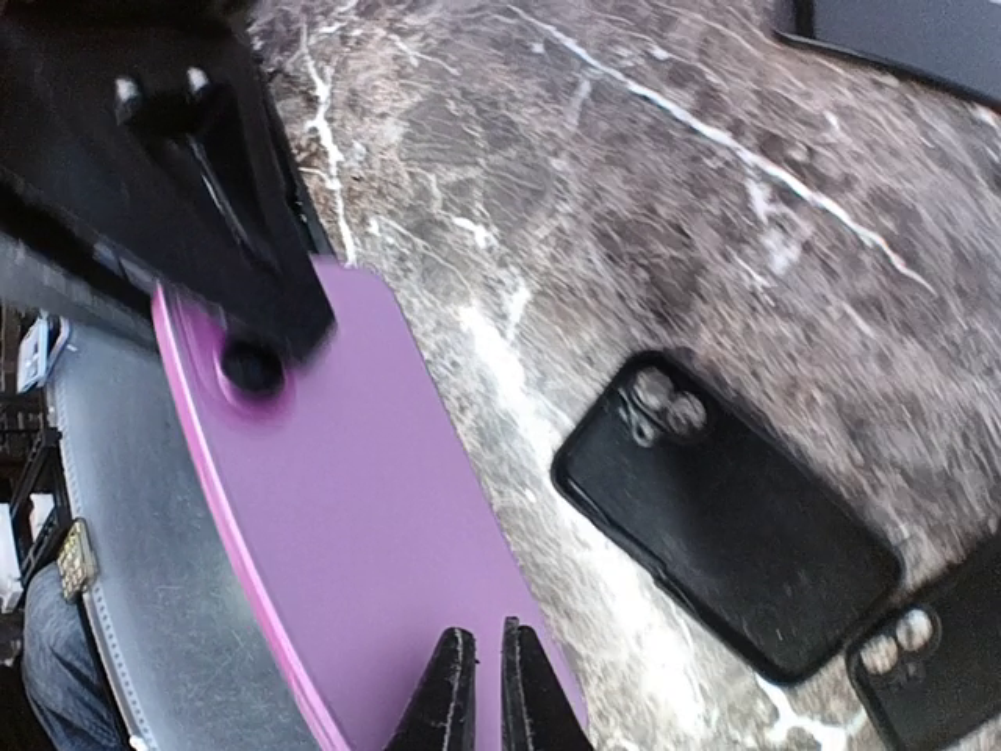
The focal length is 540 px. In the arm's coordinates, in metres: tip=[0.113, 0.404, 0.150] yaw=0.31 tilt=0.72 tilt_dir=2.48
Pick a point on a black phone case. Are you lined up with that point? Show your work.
Black phone case: pixel (739, 532)
Where the gripper would land if lowered straight down: (633, 537)
Offset right in the picture ≈ 0.045 m
Offset up in the picture ≈ 0.002 m
Picture right, in the arm's axes = (cos(yaw), sin(yaw)) = (cos(0.31), sin(0.31)) = (0.952, 0.305)
Picture up, in the arm's axes = (-sin(yaw), cos(yaw)) = (-0.305, 0.952)
Move = offset right × picture right + offset up × picture up = 0.045 × (0.952, 0.305) + 0.002 × (-0.305, 0.952) = (0.042, 0.016) m
New position = tip + move = (0.113, 0.404) + (0.042, 0.016) = (0.155, 0.420) m
Length of the move = √(0.042² + 0.016²) = 0.045 m
Lined up (within 0.02 m)? 0.045 ≥ 0.02, so no
